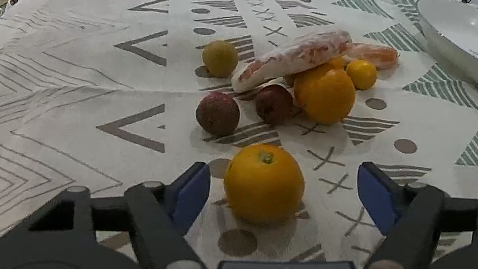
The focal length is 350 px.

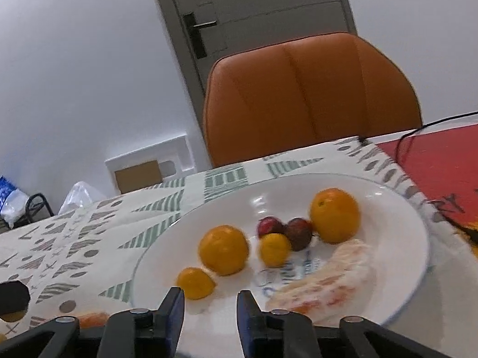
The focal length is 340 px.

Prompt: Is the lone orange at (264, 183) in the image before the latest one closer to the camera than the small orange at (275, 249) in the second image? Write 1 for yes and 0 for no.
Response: 1

